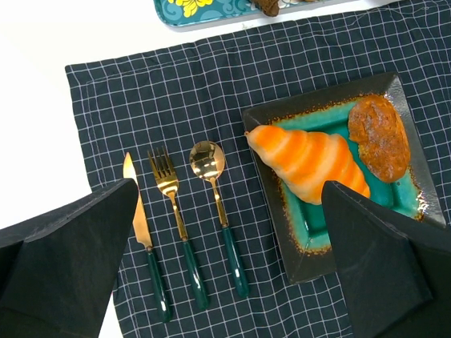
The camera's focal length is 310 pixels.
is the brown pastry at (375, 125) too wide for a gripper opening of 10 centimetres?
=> no
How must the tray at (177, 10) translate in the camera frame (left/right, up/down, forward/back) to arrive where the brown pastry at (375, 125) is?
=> 23.4 centimetres right, 14.2 centimetres down, 1.6 centimetres back
